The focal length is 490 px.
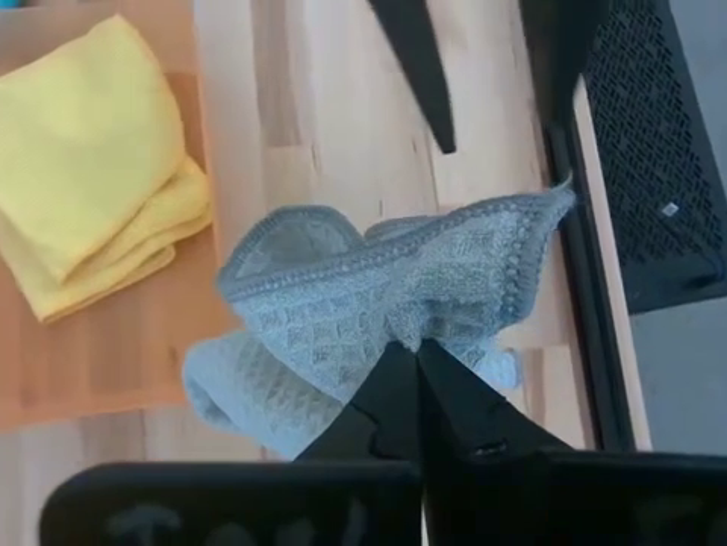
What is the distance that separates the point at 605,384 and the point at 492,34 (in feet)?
0.967

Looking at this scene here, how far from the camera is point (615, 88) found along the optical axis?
28.66 inches

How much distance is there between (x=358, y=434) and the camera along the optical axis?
0.212 ft

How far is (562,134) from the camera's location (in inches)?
15.40

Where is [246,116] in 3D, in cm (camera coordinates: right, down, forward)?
(-9.0, -12.0, 37.5)

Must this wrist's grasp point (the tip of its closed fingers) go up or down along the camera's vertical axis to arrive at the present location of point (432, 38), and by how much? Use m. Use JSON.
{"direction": "up", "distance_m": 0.073}

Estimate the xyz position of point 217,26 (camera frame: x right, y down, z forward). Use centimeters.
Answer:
(-11.5, -19.4, 38.3)

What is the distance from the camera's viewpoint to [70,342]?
334 mm

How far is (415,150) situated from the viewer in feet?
1.271

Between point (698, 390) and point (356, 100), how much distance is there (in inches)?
52.13

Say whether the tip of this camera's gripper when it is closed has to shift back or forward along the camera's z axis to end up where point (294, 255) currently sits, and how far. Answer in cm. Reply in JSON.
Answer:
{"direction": "forward", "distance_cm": 4.6}

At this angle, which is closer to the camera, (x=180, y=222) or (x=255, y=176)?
(x=180, y=222)

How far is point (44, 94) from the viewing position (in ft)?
1.021

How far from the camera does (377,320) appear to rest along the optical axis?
123 mm

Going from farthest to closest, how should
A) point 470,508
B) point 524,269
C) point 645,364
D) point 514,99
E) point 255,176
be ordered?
point 645,364
point 514,99
point 255,176
point 524,269
point 470,508

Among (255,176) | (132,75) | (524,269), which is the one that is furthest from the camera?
(255,176)

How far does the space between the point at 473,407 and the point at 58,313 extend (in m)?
0.335

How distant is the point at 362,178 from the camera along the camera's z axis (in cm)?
37.9

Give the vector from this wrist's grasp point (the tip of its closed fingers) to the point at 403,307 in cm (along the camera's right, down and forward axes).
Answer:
(0.1, -1.1, 0.8)

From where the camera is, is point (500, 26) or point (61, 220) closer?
point (61, 220)

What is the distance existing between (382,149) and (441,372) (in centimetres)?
31.8

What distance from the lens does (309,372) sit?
0.430 feet

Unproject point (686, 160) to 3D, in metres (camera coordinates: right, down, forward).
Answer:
(0.473, -0.165, 0.719)

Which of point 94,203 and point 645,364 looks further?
point 645,364

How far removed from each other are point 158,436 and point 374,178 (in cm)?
24.2

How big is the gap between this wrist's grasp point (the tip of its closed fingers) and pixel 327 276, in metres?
0.032

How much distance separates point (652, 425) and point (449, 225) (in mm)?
1393
